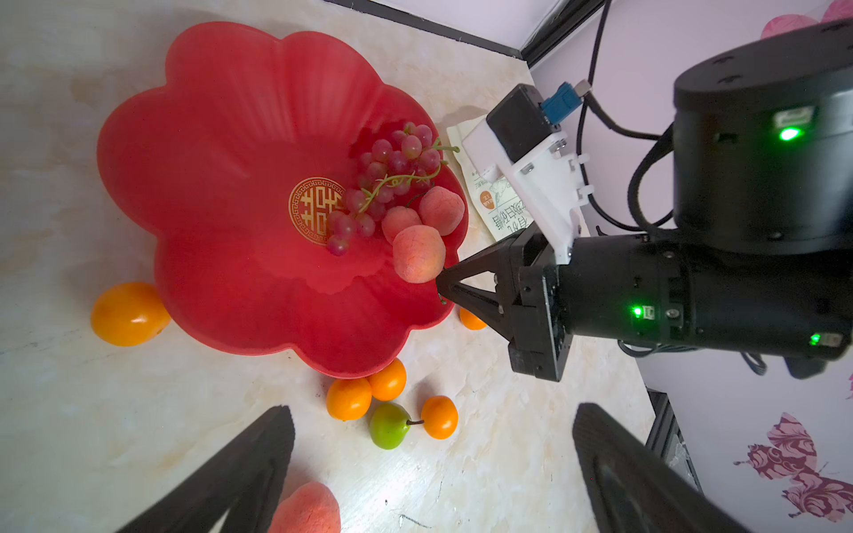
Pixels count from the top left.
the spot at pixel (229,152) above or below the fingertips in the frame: above
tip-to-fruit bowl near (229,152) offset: left: 6 inches; up: 2 inches; forward: 7 inches
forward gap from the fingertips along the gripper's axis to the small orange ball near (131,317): 3 inches
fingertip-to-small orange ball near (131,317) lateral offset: left: 6 inches
